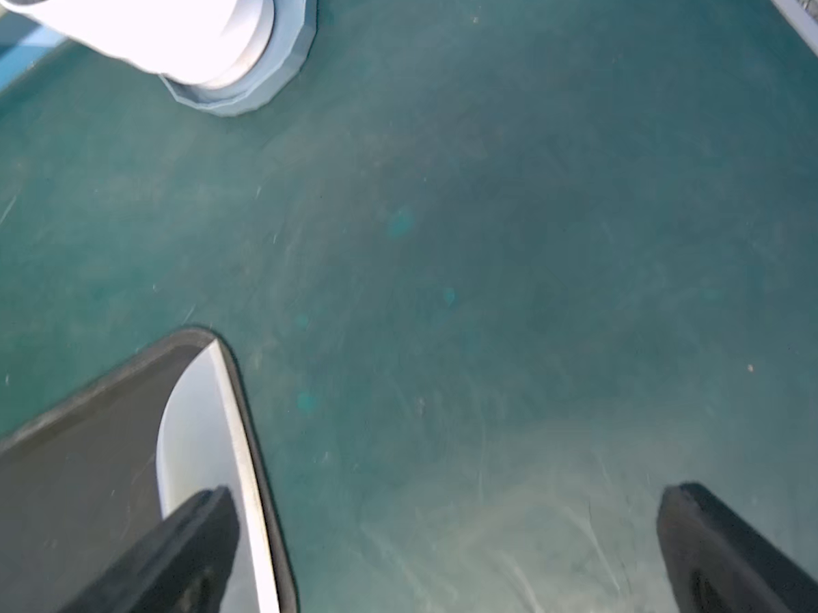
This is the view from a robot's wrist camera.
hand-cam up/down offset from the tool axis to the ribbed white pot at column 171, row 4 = 9.9 cm up.
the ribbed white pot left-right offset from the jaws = 15.6 cm left.
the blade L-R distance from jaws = 15.2 cm left.
